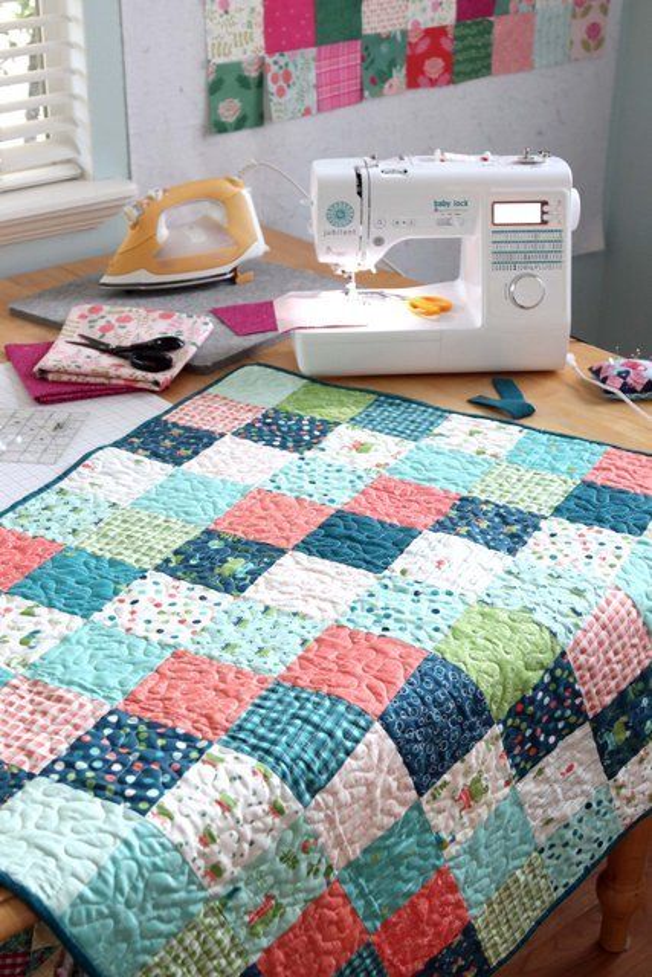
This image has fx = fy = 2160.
The real-world length of the yellow and white iron comes to approximately 0.8 ft.
The navy blue quilt square at (127, 760) sits 7.1 ft from the camera.
The estimated length of the teal quilt square at (100, 661) is 0.5 ft.
A ruler laid along the navy blue quilt square at (127, 760) would read about 0.5 ft.
The longest visible dimension of the pink quilt square at (196, 695) is 0.5 ft.
The range from the camera to the teal quilt square at (100, 661) is 7.5 ft.
Weighing the yellow and white iron against the pink quilt square at (196, 695) for camera distance, the nearer is the pink quilt square.
The width of the navy blue quilt square at (127, 760) is 0.3 ft.
